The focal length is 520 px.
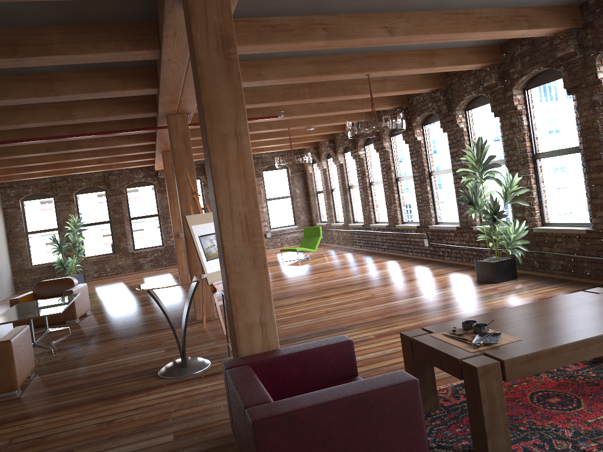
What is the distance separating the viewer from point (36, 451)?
12.6 ft

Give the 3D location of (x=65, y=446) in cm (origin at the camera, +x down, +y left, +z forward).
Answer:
(181, 174, 385)

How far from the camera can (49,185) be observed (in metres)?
15.7

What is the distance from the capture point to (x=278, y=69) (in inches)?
262

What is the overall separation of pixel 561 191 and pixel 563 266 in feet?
3.33

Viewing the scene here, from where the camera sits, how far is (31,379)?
582 centimetres

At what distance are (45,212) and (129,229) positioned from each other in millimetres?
2512

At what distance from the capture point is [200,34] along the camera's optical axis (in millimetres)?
3480

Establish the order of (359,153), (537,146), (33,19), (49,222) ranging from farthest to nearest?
(49,222), (359,153), (537,146), (33,19)

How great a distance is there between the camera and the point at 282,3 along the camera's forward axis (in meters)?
4.83

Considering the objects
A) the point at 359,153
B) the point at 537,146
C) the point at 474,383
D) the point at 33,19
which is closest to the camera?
the point at 474,383

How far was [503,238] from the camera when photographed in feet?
24.9

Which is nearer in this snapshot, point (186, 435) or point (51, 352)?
point (186, 435)

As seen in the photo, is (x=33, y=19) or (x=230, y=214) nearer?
(x=230, y=214)

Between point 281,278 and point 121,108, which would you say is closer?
point 121,108

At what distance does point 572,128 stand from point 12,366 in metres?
7.18

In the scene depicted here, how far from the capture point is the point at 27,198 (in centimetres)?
1564

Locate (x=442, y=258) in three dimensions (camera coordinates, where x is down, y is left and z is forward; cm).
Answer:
(109, -271, 1002)

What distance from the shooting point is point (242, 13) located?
495cm

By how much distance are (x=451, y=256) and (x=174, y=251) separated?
9.72 m

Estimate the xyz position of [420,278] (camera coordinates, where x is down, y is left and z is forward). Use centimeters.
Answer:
(126, -196, 862)

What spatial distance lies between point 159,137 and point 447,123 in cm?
525

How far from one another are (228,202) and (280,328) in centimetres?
346
